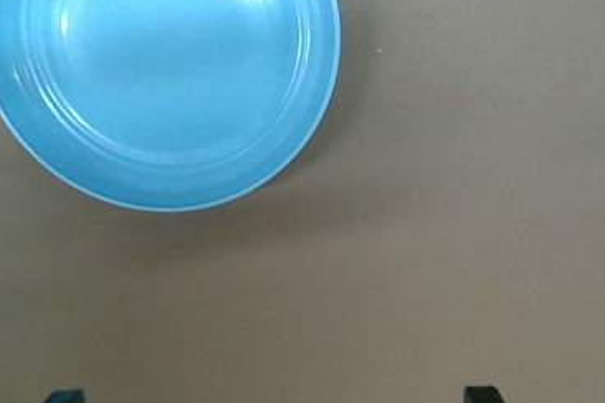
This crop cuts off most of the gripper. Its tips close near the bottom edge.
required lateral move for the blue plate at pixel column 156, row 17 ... left
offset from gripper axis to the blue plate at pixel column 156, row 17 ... left 79 mm; up 119 mm
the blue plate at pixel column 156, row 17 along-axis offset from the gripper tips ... 212 mm
